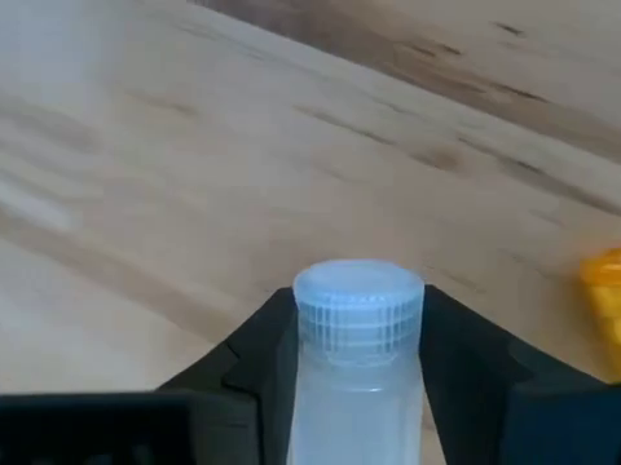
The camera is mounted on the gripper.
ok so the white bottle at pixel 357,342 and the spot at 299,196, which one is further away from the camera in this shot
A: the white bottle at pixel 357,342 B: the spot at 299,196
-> B: the spot at 299,196
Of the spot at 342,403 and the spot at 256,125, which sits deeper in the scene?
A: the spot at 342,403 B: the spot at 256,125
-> B: the spot at 256,125
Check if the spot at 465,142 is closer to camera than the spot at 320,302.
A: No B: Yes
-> A: No
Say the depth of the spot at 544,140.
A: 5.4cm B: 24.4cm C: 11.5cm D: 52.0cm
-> C: 11.5cm
